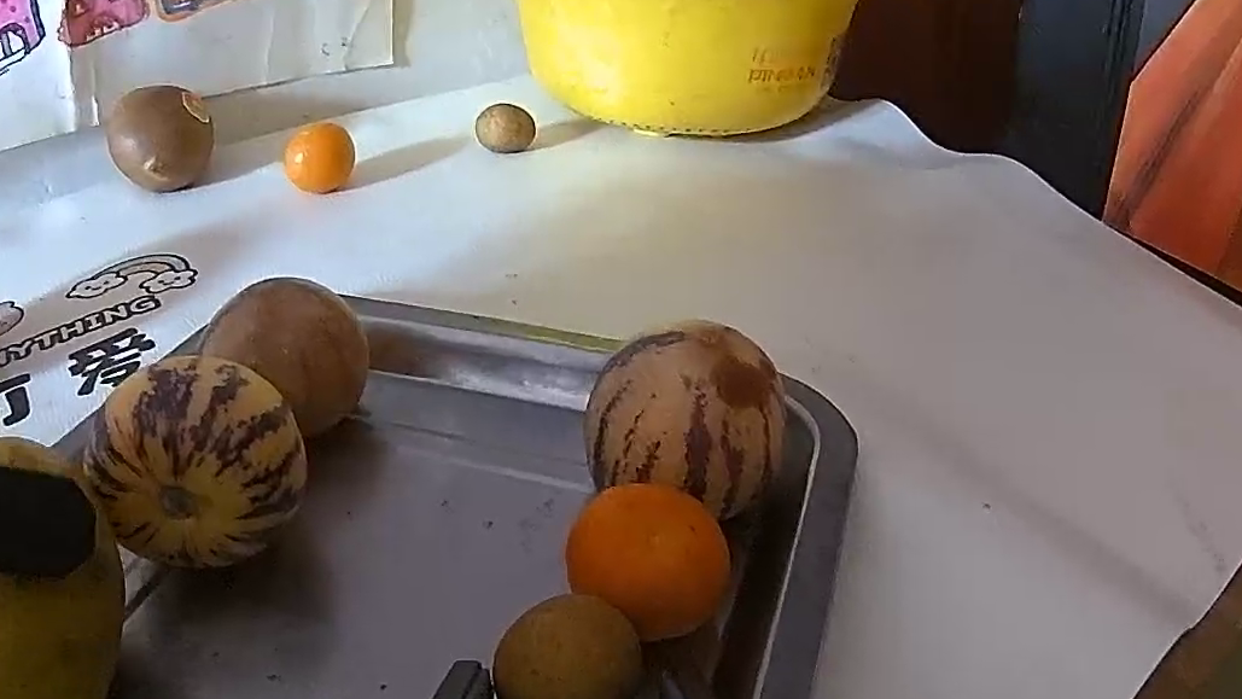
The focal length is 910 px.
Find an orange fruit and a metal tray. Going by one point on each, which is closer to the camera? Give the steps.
Orange fruit: at (643, 549), depth ≈ 17.9 cm
Metal tray: at (443, 500), depth ≈ 22.9 cm
Comparison: 17.9 < 22.9
Closer to the camera: orange fruit
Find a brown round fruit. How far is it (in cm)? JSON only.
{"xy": [161, 123], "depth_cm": 38.5}
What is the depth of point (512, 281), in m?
0.326
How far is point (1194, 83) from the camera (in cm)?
49.6
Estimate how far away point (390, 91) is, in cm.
49.9
